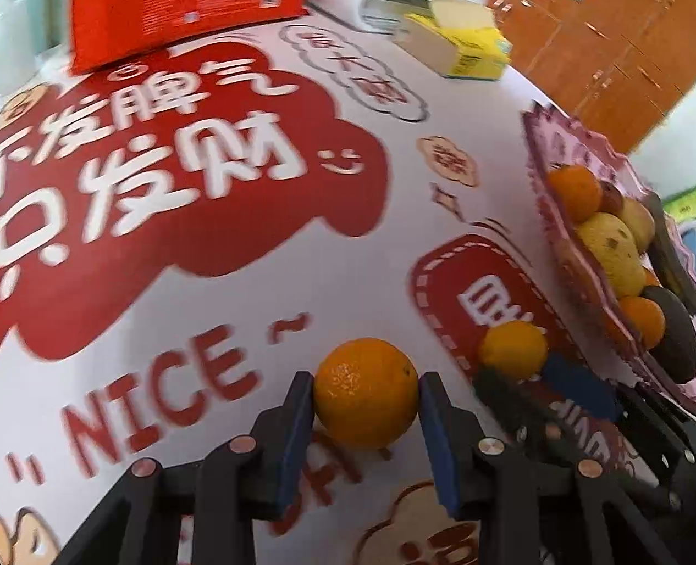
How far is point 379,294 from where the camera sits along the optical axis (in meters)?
0.168

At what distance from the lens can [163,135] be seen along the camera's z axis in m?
0.181

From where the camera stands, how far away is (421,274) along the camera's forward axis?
0.181 m

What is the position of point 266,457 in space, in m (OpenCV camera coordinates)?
(-0.021, 0.044, 0.075)

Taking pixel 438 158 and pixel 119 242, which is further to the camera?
pixel 438 158

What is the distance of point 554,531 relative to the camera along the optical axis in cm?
5.9

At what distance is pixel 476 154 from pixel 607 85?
1631mm

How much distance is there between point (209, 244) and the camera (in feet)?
0.509

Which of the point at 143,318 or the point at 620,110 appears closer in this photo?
the point at 143,318

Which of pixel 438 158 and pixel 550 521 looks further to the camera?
pixel 438 158

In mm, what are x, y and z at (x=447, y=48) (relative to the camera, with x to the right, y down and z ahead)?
(110, -271, 307)

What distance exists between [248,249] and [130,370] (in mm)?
80

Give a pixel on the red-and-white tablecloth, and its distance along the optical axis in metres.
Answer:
(198, 281), 0.145 metres

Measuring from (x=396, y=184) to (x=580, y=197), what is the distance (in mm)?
124

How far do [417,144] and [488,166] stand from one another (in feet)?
0.225

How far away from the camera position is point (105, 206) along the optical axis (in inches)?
5.81

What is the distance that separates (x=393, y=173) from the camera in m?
0.216

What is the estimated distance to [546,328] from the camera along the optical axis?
19.0cm
